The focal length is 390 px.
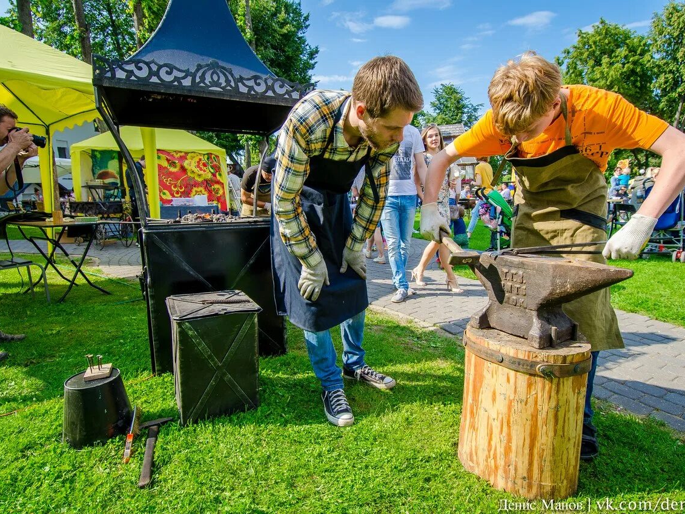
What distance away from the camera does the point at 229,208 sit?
428 inches

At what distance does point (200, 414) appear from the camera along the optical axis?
238 cm

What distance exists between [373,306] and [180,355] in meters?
2.89

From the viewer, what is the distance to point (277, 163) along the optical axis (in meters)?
2.13

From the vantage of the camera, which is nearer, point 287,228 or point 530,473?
point 530,473

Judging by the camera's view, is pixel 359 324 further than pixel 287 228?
Yes

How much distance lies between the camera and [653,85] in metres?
30.0

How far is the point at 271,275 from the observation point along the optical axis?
10.3 feet

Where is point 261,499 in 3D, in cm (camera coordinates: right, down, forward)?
(-37, 112, 184)

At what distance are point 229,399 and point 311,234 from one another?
1.15 metres

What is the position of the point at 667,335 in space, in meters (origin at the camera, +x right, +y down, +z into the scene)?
(3.24, 0.78, 3.82)

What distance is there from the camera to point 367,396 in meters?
2.71

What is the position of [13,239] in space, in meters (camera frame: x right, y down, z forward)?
(-9.52, -0.50, 11.78)

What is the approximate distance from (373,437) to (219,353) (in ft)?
3.34

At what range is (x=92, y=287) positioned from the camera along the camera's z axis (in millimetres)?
5920

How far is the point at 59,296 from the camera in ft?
17.7

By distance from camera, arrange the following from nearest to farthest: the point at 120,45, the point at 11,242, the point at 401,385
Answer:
the point at 401,385, the point at 11,242, the point at 120,45

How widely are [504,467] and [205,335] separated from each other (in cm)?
168

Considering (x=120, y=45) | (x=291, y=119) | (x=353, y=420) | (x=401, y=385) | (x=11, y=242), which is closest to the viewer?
(x=291, y=119)

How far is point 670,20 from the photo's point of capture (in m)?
28.5

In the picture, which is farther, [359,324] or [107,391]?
[359,324]

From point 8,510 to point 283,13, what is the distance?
81.4 feet

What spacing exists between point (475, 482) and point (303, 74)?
25183 mm
